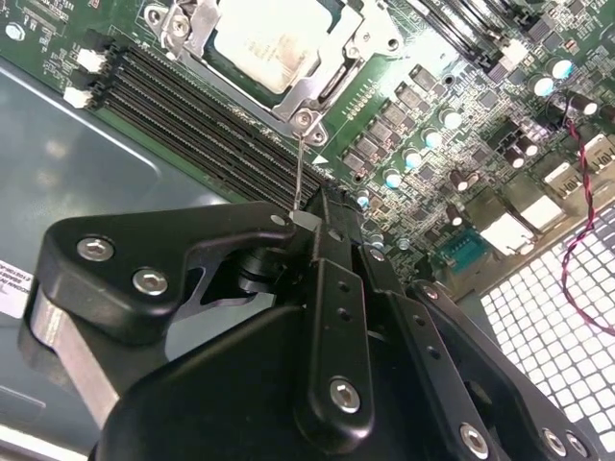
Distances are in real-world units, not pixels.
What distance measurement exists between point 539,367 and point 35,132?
263 millimetres

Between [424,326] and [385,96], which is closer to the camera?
[424,326]

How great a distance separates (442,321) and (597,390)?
0.264 feet

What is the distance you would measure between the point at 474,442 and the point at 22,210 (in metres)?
0.259

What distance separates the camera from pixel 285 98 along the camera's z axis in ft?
0.598

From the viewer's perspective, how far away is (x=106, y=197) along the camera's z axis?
210 millimetres

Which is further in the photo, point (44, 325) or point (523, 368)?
point (523, 368)

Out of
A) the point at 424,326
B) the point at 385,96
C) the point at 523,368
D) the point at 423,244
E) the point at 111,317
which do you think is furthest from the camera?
the point at 423,244

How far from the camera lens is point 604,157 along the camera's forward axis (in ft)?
0.585

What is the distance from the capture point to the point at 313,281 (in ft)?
0.302

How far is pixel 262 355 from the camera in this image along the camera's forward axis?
7.1 cm

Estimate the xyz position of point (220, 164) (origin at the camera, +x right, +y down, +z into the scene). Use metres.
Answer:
(-0.047, -0.035, 0.210)

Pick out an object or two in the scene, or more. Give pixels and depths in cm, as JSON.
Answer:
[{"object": "thin metal locking lever", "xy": [300, 168], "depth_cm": 20.5}, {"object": "silvery cpu cover", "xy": [327, 85], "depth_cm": 17.9}]

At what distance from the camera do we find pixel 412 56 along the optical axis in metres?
0.174

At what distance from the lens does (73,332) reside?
0.066m

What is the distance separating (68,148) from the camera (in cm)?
19.8

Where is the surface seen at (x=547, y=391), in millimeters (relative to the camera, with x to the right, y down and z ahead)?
(96, 65, 150)

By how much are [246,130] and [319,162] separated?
0.042 meters
